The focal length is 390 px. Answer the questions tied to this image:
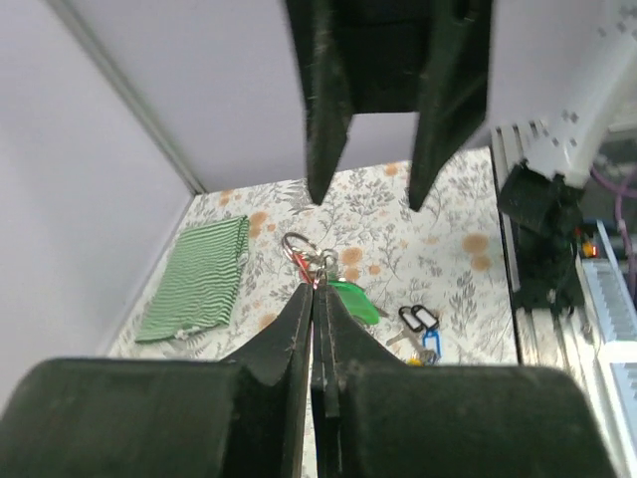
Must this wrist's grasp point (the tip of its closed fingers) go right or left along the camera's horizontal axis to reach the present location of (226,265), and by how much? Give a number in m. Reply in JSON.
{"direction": "left", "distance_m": 0.180}

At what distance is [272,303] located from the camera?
0.670 metres

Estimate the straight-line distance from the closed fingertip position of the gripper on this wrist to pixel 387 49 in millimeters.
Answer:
133

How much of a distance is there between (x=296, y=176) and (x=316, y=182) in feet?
2.583

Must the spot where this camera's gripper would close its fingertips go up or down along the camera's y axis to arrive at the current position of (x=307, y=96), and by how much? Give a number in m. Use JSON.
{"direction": "up", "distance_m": 0.088}

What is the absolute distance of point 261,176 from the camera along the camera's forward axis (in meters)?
0.980

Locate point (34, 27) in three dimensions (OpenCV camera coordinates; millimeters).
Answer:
(-514, -388, 687)

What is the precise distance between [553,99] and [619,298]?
1.359ft

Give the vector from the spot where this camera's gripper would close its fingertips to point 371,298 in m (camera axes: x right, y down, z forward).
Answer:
(0.083, 0.066, 0.455)

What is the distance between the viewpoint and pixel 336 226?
74.2 centimetres

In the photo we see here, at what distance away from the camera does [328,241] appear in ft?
2.370

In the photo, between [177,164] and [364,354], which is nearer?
[364,354]

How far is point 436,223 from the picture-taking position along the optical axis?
659 mm

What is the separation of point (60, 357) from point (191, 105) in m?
0.568

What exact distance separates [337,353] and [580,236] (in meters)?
0.598

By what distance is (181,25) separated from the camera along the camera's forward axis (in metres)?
0.726

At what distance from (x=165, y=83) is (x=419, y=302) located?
2.273 feet

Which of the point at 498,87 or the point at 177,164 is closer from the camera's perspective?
the point at 498,87

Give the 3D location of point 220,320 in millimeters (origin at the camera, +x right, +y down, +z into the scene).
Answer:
(-173, 131, 665)

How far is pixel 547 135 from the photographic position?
0.442 meters

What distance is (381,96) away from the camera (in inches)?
8.54

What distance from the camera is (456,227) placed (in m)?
0.639

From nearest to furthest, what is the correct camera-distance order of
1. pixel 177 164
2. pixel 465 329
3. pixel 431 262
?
pixel 465 329, pixel 431 262, pixel 177 164

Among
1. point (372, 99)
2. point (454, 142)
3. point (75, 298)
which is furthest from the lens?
point (75, 298)

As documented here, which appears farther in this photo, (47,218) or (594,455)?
(47,218)

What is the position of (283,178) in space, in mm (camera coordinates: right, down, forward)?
(-95, -164, 971)

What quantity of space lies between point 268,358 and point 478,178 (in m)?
0.697
